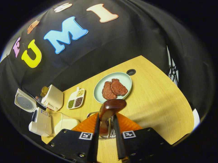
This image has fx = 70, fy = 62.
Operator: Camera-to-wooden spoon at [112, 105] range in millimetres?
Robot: 76 mm
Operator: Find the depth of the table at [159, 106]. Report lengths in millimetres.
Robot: 188 mm
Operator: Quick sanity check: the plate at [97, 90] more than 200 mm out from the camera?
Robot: Yes
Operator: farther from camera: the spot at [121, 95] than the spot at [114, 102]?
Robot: Yes
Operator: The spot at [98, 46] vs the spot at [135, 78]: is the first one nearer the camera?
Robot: No
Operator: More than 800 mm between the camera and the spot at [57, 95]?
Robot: No
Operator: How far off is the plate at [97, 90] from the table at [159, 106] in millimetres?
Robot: 295 mm
